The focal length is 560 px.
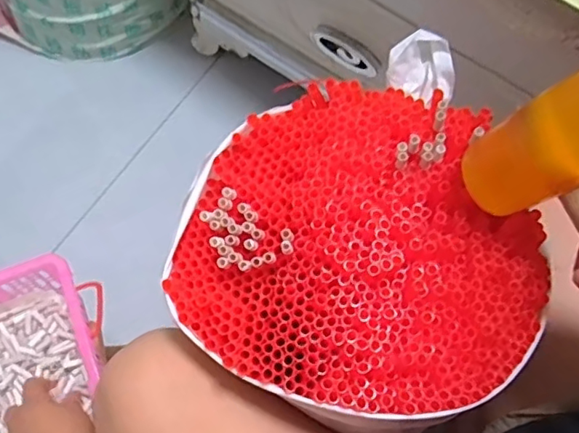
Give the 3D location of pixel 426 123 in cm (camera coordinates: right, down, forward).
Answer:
(11.1, -7.0, 45.7)

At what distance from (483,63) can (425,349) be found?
428mm

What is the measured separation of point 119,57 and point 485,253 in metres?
0.907

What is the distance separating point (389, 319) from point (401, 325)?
1.3 centimetres

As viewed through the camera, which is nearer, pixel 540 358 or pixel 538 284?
pixel 538 284

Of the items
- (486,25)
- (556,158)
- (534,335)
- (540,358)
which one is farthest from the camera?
(486,25)

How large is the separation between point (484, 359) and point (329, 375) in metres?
0.111

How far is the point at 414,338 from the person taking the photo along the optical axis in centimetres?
39.2

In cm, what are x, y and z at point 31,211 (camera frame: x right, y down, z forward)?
(-48.3, 0.1, 107.9)

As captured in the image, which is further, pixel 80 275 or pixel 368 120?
pixel 80 275

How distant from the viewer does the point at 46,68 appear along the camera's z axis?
1118 millimetres

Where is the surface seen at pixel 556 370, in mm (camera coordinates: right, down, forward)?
(247, 144, 487)

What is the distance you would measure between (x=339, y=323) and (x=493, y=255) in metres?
0.124

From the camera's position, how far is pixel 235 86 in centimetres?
107.9

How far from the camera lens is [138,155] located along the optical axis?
3.607ft

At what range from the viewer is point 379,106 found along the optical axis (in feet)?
1.482

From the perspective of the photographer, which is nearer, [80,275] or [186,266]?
[186,266]

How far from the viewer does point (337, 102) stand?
456 mm

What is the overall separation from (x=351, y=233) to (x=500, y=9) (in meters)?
0.323

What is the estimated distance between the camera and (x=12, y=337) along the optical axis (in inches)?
25.06

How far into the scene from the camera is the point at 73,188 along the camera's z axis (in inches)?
43.06

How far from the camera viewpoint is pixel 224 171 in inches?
18.03

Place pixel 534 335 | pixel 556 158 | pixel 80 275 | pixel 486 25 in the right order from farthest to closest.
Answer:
pixel 80 275 → pixel 486 25 → pixel 534 335 → pixel 556 158
